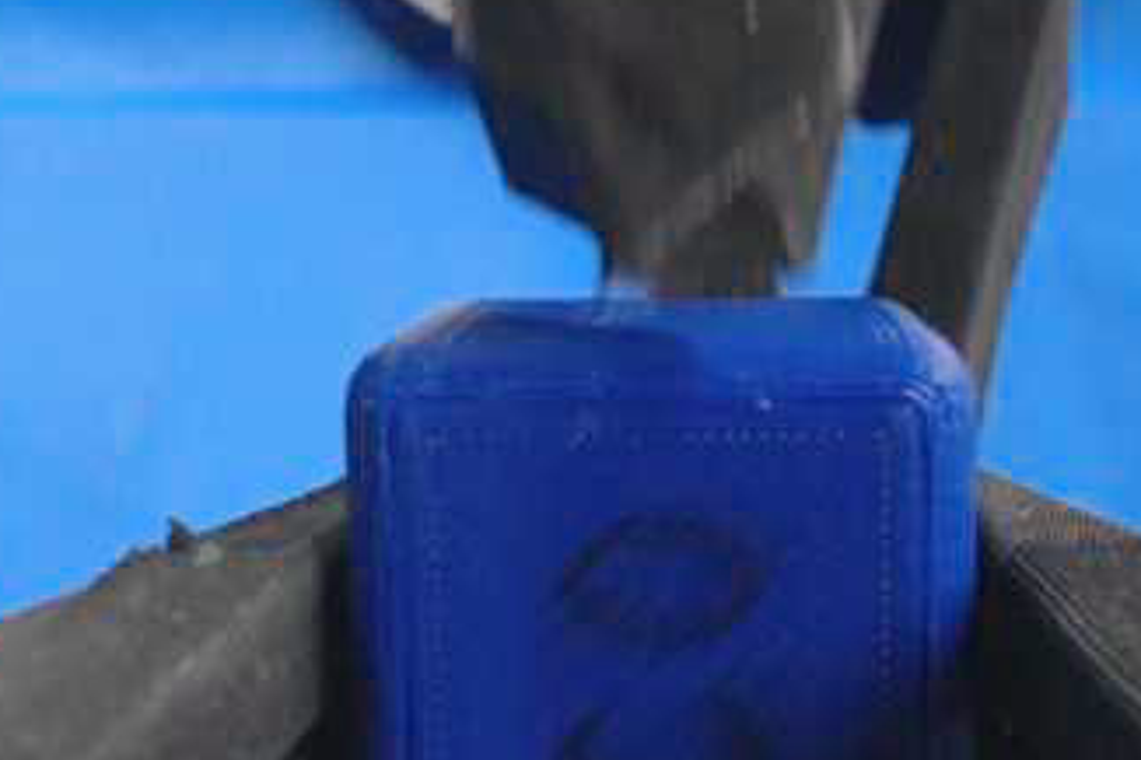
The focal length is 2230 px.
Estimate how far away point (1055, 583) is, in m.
0.13
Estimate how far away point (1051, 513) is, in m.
0.15
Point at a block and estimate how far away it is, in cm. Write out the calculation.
Pixel: (659, 632)
Endpoints: (351, 633), (967, 633)
Span in pixels = 967 - 351 = 616 px
True span ≈ 3.6 cm
Depth = focal length · true span / span in pixels = 2230 · 3.6 / 616 = 13.0 cm
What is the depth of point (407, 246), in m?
0.56
